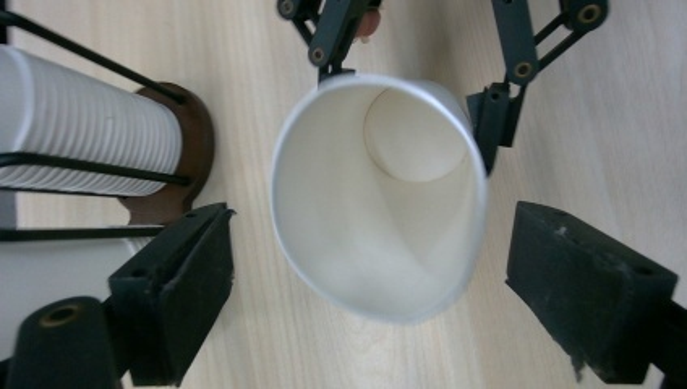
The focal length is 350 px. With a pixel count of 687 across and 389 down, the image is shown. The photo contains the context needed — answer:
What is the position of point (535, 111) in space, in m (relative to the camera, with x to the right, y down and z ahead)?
(0.108, -0.047, 0.197)

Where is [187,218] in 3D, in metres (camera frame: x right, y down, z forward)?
(-0.039, 0.006, 0.087)

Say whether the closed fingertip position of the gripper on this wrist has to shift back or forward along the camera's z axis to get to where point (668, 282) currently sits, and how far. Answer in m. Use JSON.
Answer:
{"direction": "back", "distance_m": 0.054}

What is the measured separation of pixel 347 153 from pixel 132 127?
14.6 cm

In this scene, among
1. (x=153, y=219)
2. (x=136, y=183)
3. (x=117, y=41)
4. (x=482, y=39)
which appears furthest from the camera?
(x=117, y=41)

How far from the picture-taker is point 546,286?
83mm

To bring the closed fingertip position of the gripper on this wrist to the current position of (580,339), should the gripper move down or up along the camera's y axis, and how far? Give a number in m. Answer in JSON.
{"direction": "down", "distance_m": 0.023}

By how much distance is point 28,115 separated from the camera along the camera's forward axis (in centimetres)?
17.2

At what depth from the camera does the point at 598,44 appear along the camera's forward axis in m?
0.190

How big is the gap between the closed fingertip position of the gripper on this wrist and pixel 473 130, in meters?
0.055

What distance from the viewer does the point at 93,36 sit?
322 millimetres

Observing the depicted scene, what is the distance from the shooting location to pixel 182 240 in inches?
2.95

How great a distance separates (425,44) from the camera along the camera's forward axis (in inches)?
8.70

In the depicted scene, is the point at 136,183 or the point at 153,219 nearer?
the point at 136,183

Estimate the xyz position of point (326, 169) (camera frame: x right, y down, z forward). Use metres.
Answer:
(-0.008, -0.012, 0.161)

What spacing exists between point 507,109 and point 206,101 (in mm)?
226

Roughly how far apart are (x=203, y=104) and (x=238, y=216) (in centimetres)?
9.2

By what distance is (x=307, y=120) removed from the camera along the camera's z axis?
0.139 meters

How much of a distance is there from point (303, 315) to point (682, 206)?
0.706 ft

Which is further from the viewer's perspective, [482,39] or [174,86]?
[174,86]

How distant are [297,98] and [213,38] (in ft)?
0.310

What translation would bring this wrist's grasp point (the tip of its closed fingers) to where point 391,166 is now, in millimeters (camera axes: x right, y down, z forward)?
(19, -24, 96)

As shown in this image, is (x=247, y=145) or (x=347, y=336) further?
(x=247, y=145)

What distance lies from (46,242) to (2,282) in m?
0.027

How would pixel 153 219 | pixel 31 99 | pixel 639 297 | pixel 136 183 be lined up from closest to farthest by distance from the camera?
pixel 639 297
pixel 31 99
pixel 136 183
pixel 153 219

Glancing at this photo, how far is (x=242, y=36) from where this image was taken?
267 millimetres

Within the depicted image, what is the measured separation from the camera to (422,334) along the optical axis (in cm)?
20.7
